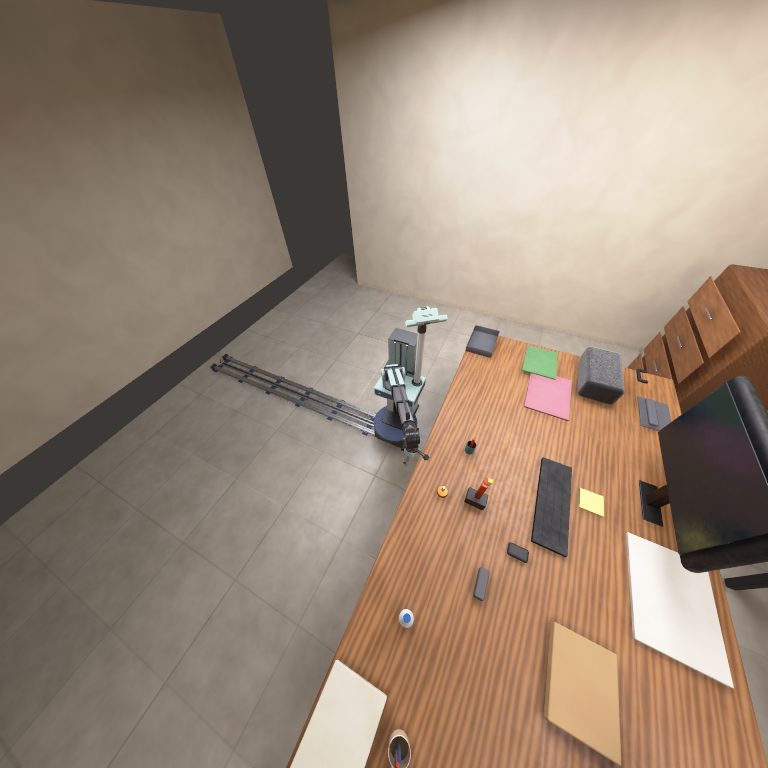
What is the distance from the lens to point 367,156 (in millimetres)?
3479

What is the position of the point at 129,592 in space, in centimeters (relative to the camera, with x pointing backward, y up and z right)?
(-211.1, -158.7, -193.7)

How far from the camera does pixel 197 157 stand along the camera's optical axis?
11.280 ft

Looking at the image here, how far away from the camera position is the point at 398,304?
451.4 centimetres

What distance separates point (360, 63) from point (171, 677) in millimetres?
5506

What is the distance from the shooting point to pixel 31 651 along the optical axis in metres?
1.909

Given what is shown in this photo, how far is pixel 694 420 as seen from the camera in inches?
59.16

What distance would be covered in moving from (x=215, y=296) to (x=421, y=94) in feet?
11.963

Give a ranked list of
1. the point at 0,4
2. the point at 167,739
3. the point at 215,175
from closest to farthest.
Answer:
the point at 167,739
the point at 0,4
the point at 215,175

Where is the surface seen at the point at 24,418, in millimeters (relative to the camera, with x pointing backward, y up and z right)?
(-2800, -348, -3630)

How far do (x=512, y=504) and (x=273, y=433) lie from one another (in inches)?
93.34

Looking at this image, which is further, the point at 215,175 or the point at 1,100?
the point at 215,175

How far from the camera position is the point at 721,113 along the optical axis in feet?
7.159

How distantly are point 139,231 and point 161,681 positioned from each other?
162.64 inches

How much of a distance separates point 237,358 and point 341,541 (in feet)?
9.078

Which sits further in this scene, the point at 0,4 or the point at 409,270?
the point at 409,270

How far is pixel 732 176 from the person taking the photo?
7.766ft

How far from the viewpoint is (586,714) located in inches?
44.45

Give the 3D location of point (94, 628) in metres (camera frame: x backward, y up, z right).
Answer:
(-1.979, -1.745, -2.067)

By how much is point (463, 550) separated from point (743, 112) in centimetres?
386.3

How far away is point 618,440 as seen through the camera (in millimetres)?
1977

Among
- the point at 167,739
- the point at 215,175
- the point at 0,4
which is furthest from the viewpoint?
the point at 215,175

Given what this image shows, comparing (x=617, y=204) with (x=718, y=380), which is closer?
(x=718, y=380)
